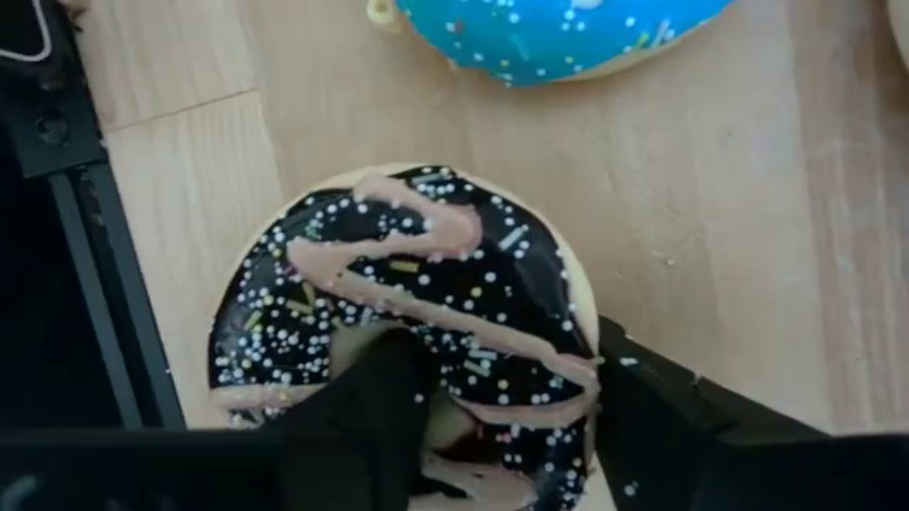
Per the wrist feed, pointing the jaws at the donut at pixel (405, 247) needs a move up.
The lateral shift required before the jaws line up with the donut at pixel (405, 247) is 1.9 centimeters left.
